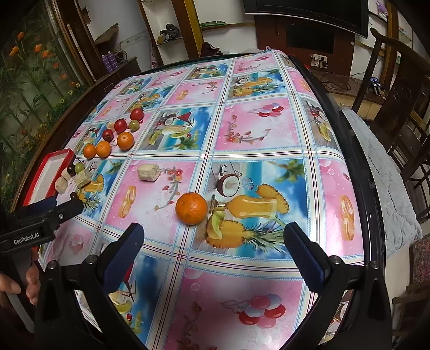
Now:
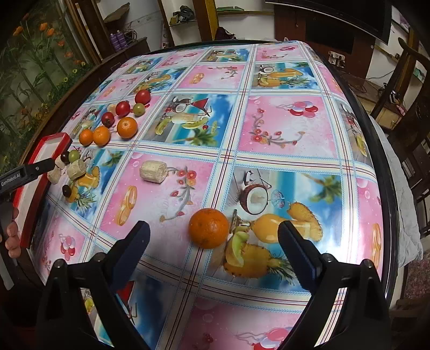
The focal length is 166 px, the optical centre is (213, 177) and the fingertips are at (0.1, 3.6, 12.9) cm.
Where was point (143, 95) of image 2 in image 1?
[137, 113]
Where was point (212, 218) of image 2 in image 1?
[192, 197]
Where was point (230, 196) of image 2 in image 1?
[209, 185]
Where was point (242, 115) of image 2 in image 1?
[219, 122]
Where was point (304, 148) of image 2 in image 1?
[269, 142]
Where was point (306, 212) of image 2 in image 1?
[272, 191]
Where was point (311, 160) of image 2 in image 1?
[275, 150]
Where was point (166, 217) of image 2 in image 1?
[160, 206]
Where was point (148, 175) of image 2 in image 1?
[144, 175]
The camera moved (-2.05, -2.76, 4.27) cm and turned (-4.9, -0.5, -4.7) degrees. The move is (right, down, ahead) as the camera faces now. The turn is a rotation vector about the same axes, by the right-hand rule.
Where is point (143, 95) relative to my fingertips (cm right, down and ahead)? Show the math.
Match in image 1: (137, 113)
Lens distortion: too large to triangulate
Depth by eye ~ 26.5 cm
Right of the camera ~ -13.2 cm
Down from the camera ~ -15.4 cm
From the fingertips = (right, down, depth) - fingertips = (-13.2, -15.4, 26.5) - (0.1, 3.6, 12.9) = (-13.3, -19.0, 13.6) cm
Would closing now pinch that exact spot? no
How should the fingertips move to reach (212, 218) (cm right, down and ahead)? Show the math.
Match in image 1: (192, 197)
Lens distortion: small
Corrected for the turn = (192, 197) rotated by (4.9, 0.5, 4.7) degrees = (193, 181)
Shift in y = 181 - 218 = -37 px
Pixels from centre = 181 - 177 = 4 px
Depth = (focal length * move down - pixels from centre * move ahead) / shift = (166 * (-2.76) - 4 * 4.27) / (-37) = (-458.16 - 17.08) / (-37) = -475.24 / (-37) = 12.8 cm
Right of the camera = (x - centre x) * depth / focal length = (212 - 213) * 12.8 / 166 = -0.1 cm
Down from the camera = (y - centre y) * depth / focal length = (218 - 177) * 12.8 / 166 = 3.2 cm
From the fingertips = (right, down, depth) - fingertips = (-0.1, 3.2, 12.8) - (0.1, 3.6, 12.9) = (-0.2, -0.4, -0.1) cm
Would closing now pinch that exact spot? yes
